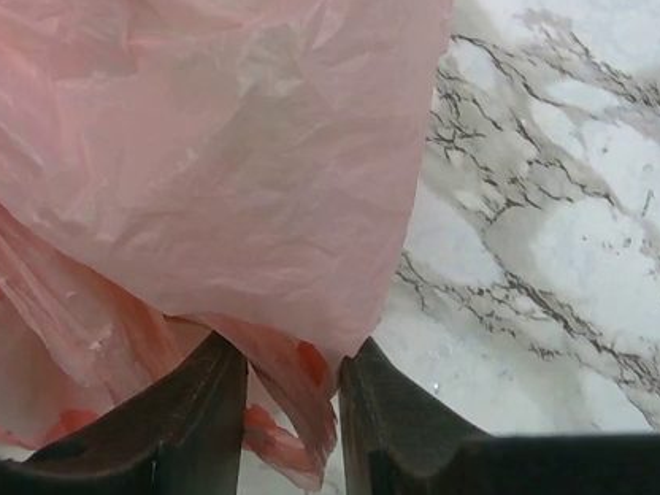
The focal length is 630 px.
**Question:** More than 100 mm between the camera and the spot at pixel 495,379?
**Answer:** Yes.

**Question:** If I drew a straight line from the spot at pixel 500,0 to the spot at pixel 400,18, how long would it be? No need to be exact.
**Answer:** 119 mm.

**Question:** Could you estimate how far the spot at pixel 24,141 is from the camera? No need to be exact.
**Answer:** 133 mm.

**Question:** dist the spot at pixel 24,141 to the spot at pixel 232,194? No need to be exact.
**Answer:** 47 mm.

